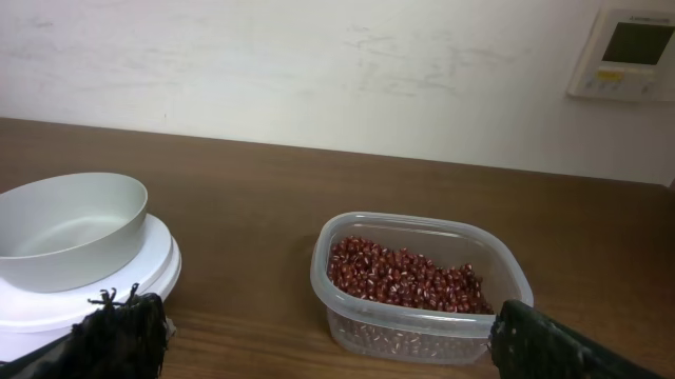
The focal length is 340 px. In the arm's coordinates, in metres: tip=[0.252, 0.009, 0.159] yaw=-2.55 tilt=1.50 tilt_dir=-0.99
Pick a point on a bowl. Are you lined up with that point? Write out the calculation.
Bowl: at (71, 215)
Spot straight below the gripper: below the picture
Error right in the picture ≈ -0.239 m
Error up in the picture ≈ 0.198 m
Picture right, in the arm's axes = (cos(yaw), sin(yaw)) = (cos(-2.55), sin(-2.55)) = (-0.830, -0.558)
Picture up, in the arm's axes = (-sin(yaw), cos(yaw)) = (0.558, -0.830)
Move = error right × picture right + error up × picture up = -0.239 × (-0.830, -0.558) + 0.198 × (0.558, -0.830) = (0.309, -0.031) m
Goal = tip + move = (0.252, 0.009) + (0.309, -0.031) = (0.561, -0.022) m
Length of the move = √(0.309² + (-0.031)²) = 0.311 m
Lined up (within 0.02 m)? 0.311 ≥ 0.02, so no
